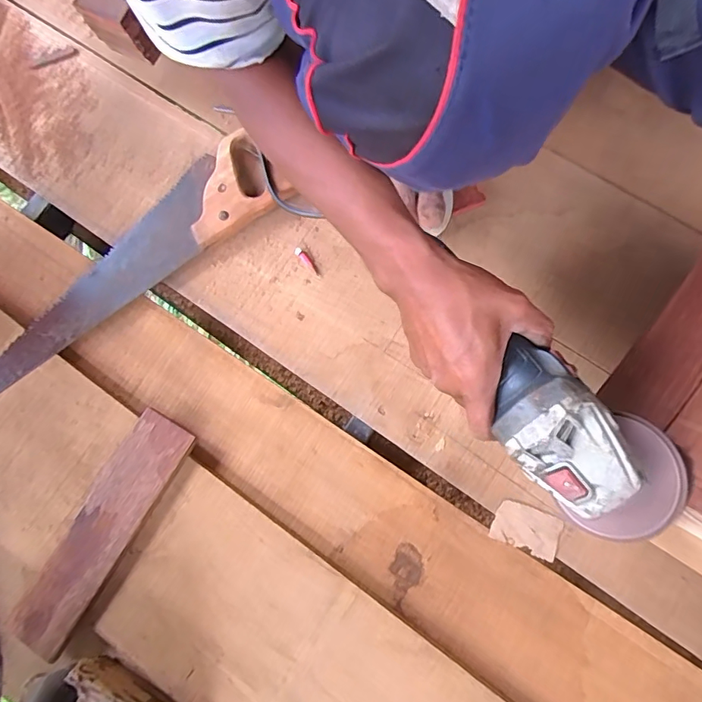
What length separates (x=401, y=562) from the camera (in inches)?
19.32

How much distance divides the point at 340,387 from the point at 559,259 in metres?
0.285

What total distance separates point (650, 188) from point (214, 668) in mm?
685

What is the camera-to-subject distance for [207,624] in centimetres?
48.1

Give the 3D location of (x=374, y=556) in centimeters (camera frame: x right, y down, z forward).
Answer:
(2.5, 21.2, 49.4)

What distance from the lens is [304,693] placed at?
461 millimetres

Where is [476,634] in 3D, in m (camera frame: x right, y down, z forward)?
(0.125, 0.280, 0.474)

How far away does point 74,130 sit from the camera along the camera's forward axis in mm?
603

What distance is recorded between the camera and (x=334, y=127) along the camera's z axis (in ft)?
0.691

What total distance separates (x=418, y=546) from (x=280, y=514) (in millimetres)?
149

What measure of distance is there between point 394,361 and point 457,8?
1.308ft

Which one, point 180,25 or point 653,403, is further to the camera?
point 653,403

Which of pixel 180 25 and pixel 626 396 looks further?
pixel 626 396

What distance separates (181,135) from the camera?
59.3cm

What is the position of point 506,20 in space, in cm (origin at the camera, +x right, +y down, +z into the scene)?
(4.9, -10.5, 14.6)

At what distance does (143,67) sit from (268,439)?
1.650 ft

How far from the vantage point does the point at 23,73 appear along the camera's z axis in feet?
2.016

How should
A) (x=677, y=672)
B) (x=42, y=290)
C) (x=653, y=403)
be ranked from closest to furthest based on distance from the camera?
(x=653, y=403) < (x=677, y=672) < (x=42, y=290)

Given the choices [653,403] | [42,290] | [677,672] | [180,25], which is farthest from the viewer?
[42,290]

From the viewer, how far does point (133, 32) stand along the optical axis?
0.524 m

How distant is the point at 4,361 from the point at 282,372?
1.008 ft

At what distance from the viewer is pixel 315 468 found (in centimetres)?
51.3

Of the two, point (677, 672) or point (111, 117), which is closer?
point (677, 672)
